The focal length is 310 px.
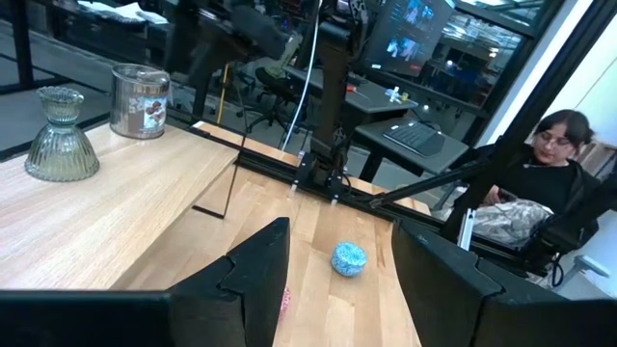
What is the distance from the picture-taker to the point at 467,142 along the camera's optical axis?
3739 millimetres

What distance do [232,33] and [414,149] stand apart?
0.95m

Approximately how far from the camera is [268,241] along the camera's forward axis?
0.274 ft

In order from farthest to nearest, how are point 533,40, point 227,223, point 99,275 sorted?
point 533,40, point 227,223, point 99,275

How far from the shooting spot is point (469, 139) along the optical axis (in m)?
3.73

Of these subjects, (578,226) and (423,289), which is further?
(578,226)

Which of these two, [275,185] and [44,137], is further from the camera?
[275,185]

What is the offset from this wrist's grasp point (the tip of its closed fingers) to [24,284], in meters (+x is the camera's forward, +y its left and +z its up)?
(0.130, 0.232, -0.064)

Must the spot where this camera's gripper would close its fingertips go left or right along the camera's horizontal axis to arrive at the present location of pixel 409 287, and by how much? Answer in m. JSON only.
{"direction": "right", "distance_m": 0.019}

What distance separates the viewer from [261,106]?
11.345 ft

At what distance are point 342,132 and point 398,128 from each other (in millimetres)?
654

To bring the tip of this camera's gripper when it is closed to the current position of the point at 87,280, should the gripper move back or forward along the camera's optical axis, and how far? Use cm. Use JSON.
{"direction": "forward", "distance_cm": 15.0}

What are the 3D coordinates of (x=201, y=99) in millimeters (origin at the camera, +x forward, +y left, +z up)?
(2333, 818, 579)

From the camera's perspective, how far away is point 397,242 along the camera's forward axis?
0.10m

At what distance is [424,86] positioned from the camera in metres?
3.61

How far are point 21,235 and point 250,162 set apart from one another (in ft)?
1.81

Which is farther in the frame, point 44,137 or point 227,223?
point 227,223

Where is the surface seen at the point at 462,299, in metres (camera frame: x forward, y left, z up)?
(0.065, -0.032, -0.026)

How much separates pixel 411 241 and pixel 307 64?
4.437ft

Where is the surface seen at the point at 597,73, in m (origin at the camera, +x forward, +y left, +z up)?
(2.421, -2.240, 0.810)

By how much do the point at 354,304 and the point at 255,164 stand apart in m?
0.43

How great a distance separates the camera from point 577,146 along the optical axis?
112.2 centimetres

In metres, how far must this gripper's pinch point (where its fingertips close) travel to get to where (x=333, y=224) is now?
0.61

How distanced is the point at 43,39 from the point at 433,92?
4352 mm

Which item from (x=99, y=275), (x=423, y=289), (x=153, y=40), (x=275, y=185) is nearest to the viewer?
(x=423, y=289)

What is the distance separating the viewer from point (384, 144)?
1.16 meters

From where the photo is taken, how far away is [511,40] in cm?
334.0
